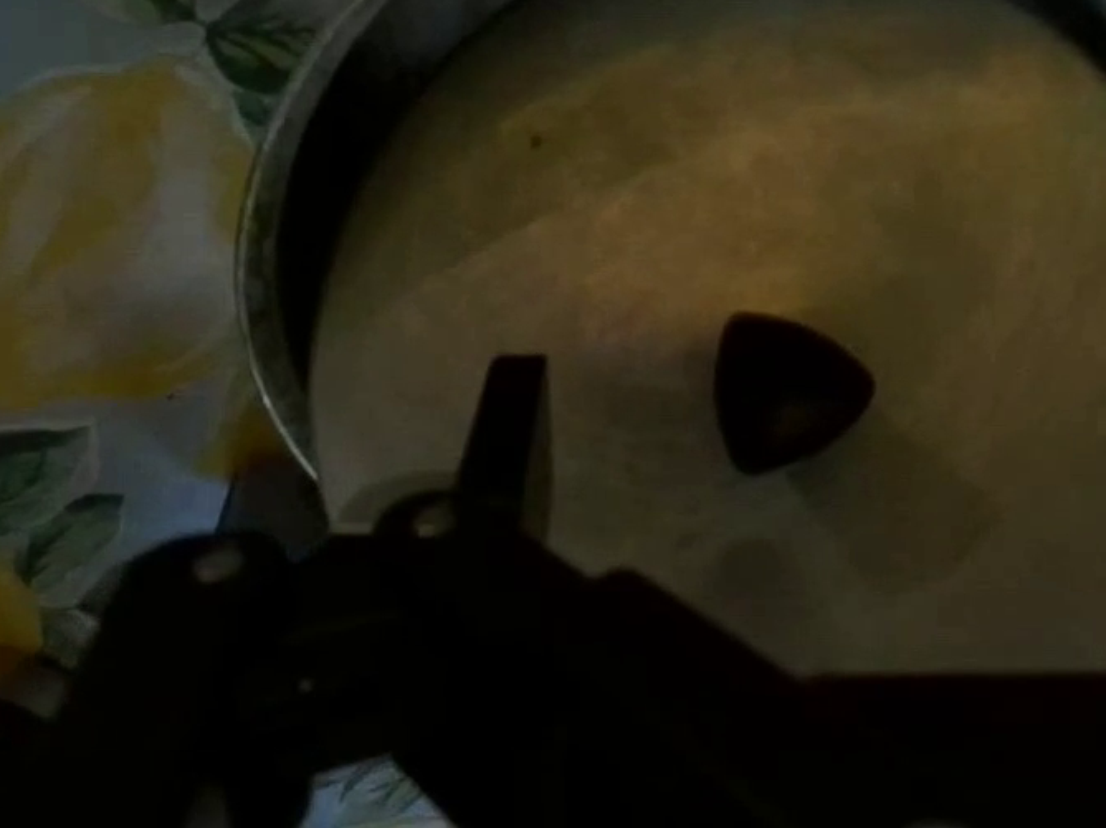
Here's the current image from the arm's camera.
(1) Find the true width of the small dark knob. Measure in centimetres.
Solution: approximately 2.1 centimetres
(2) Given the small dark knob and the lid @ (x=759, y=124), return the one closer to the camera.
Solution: the small dark knob
